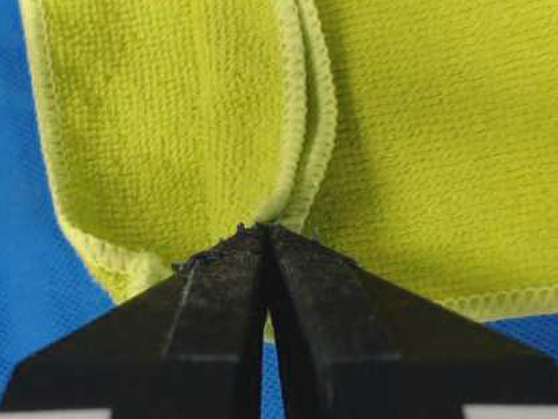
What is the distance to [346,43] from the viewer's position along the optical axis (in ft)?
0.639

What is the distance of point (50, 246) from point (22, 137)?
2.8 centimetres

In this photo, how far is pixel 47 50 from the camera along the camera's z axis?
0.192 meters

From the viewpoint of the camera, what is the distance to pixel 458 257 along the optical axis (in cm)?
18.9

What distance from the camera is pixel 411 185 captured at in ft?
0.628

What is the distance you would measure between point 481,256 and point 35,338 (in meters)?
0.108

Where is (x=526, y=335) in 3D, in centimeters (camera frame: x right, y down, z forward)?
(5.4, 2.8, 19.5)

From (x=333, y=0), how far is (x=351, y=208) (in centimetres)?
4.6

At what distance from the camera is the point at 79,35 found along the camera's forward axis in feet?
0.632

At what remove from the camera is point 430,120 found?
0.631ft

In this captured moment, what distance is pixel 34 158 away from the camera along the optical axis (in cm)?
21.4

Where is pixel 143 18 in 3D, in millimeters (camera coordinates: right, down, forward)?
(-30, -43, 195)

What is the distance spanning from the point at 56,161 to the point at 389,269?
76 mm

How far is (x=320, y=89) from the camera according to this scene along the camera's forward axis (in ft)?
0.620

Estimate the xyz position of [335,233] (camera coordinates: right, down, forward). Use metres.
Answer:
(0.012, 0.005, 0.191)

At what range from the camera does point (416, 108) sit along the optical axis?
19.3 cm

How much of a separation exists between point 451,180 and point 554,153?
0.022m
